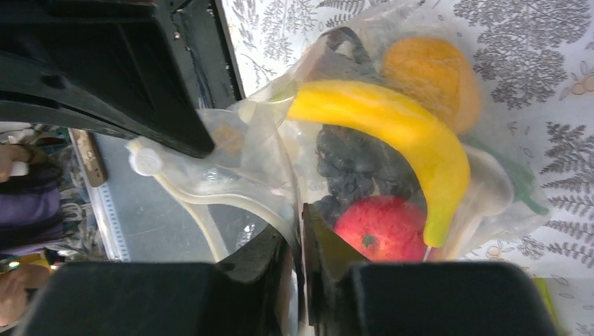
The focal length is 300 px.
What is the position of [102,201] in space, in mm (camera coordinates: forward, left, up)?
(717, 471, -71)

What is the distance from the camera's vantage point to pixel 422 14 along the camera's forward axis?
264 millimetres

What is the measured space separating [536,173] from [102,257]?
0.97 metres

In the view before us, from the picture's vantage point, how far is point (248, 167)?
17.1 cm

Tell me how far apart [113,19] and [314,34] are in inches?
8.64

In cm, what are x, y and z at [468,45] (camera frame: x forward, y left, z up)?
(24.9, -14.0, 10.5)

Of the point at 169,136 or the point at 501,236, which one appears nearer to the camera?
the point at 169,136

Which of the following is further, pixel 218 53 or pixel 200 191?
pixel 218 53

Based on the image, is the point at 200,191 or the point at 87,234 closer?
the point at 200,191

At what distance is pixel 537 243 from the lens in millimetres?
251

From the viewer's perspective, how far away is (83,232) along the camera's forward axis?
2.856 ft

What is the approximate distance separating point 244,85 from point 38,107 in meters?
0.27

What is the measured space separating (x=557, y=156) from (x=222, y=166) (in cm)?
25.1

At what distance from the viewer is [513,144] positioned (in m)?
0.24

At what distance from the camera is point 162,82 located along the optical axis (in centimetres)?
16.8

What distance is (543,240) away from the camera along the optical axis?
0.25 meters

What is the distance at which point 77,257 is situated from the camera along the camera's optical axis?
2.992ft
